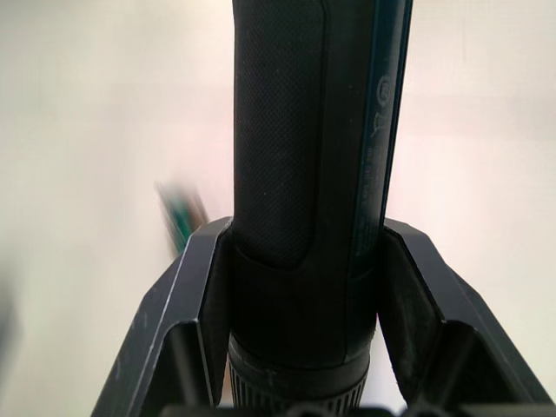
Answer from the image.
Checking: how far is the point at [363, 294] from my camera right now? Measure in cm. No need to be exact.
8

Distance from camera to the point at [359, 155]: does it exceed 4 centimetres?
Yes

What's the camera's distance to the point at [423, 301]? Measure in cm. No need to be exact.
6

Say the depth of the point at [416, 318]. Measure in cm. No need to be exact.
6

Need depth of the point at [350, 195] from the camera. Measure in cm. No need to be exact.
7

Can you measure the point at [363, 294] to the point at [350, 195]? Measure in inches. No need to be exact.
1

